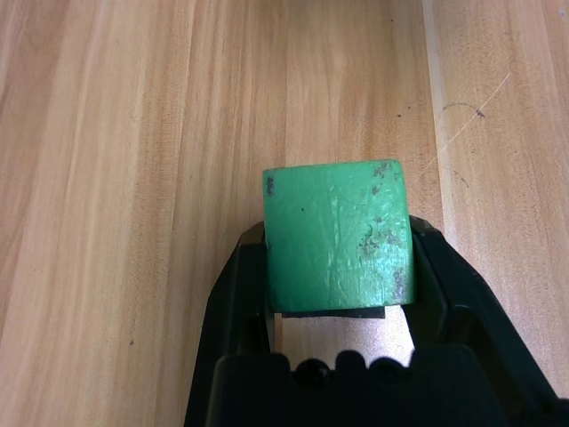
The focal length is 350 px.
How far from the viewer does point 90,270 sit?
0.177 metres

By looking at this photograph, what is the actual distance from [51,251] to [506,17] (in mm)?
284

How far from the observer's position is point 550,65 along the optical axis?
0.639 feet

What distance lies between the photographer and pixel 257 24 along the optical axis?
20.9 centimetres

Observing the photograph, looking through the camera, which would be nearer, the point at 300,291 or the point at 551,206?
the point at 300,291

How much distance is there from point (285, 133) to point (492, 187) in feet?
0.364

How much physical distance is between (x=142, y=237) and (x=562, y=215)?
0.212 meters

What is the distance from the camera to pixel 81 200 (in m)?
0.186

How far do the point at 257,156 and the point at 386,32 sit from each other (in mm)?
106

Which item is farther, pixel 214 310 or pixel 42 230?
pixel 42 230

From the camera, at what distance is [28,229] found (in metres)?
0.184

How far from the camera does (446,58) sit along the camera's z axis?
19.8 cm

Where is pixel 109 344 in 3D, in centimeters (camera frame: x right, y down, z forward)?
(-8.4, 6.2, 16.8)

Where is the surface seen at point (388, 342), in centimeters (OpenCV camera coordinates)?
(4.9, 5.9, 16.4)

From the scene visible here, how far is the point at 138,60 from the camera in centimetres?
20.6

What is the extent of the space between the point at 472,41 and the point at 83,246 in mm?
243

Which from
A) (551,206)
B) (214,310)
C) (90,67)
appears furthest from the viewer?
(90,67)

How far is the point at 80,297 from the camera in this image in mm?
174

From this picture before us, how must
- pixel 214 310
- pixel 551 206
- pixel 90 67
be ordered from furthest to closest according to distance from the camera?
pixel 90 67 > pixel 551 206 > pixel 214 310

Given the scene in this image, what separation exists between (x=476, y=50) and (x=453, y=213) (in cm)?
9.8

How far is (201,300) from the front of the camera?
17.2cm

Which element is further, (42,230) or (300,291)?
(42,230)

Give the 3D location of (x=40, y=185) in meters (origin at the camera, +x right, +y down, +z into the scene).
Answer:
(-0.133, -0.016, 0.189)
